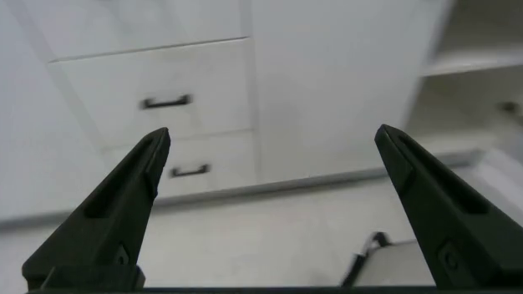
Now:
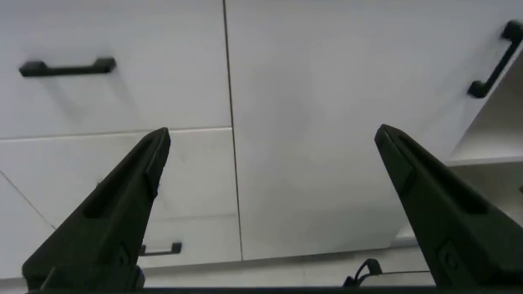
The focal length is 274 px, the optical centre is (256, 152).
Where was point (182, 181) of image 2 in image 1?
[209, 95]
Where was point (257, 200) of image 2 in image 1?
[270, 114]
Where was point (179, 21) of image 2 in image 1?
out of view
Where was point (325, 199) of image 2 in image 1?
[326, 110]
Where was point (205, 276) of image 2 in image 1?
[228, 206]
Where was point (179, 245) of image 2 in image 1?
[205, 166]
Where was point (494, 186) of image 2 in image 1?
[478, 111]
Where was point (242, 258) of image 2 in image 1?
[260, 181]
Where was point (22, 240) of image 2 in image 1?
[78, 166]
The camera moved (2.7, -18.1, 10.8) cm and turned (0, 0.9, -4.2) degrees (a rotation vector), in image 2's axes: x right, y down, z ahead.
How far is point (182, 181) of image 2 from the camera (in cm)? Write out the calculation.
Same point in image 1: (209, 95)
Lens distortion: small
With the camera's turn undone = (209, 95) rotated by (0, -0.9, 4.2) degrees = (209, 91)
Shift in y = 91 - 181 = -90 px
Pixels from centre = 91 - 152 = -61 px
Depth = (focal length * move down - pixels from centre * move ahead) / shift = (274 * (-18.1) - (-61) * 10.8) / (-90) = (-4959.4 - (-658.8)) / (-90) = -4300.6 / (-90) = 47.8 cm
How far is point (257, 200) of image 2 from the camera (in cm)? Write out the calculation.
Same point in image 1: (270, 114)
Lens distortion: small
With the camera's turn undone = (270, 114) rotated by (0, -0.9, 4.2) degrees = (268, 115)
Shift in y = 115 - 200 = -85 px
Pixels from centre = 115 - 152 = -37 px
Depth = (focal length * move down - pixels from centre * move ahead) / shift = (274 * (-18.1) - (-37) * 10.8) / (-85) = (-4959.4 - (-399.6)) / (-85) = -4559.8 / (-85) = 53.6 cm
